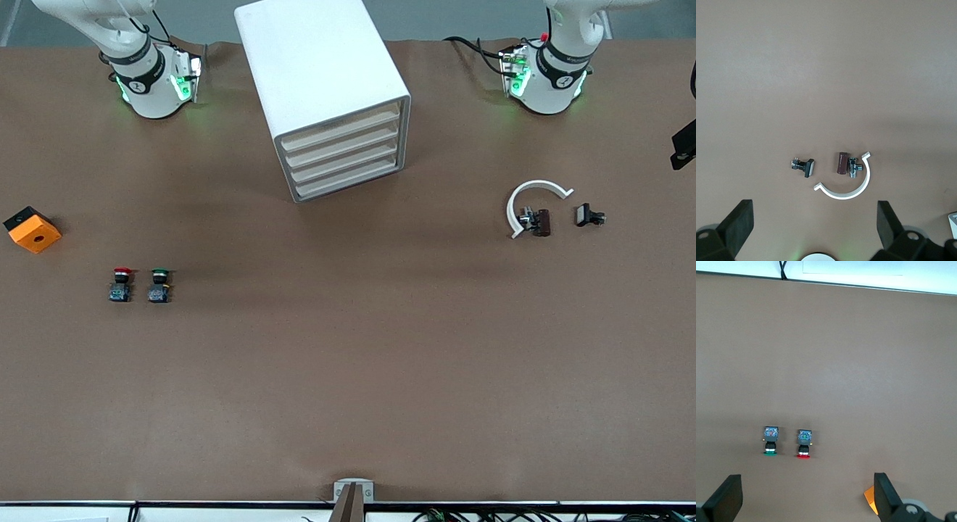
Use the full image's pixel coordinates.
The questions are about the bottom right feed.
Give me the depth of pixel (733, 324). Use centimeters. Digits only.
63.7
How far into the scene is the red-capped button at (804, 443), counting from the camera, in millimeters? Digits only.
607
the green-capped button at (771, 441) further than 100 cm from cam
No.
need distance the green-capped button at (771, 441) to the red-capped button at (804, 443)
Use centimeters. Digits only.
9.0
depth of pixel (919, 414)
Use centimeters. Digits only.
64.7
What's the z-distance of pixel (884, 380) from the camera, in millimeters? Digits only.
646
